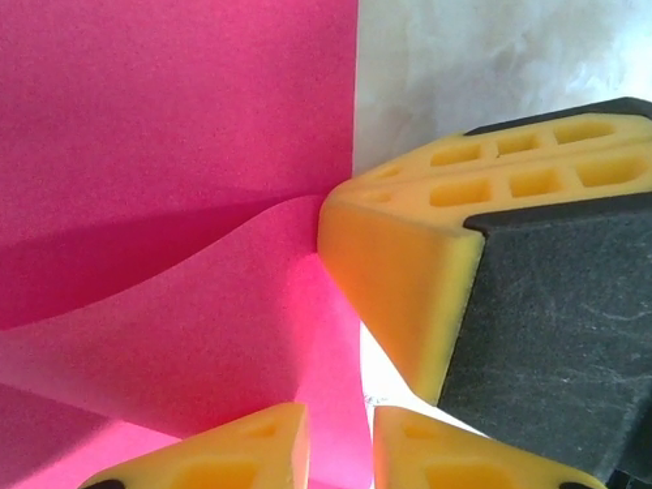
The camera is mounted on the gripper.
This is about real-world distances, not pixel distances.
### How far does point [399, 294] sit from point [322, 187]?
0.037 metres

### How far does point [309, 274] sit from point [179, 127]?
0.043 metres

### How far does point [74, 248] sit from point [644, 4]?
0.205 metres

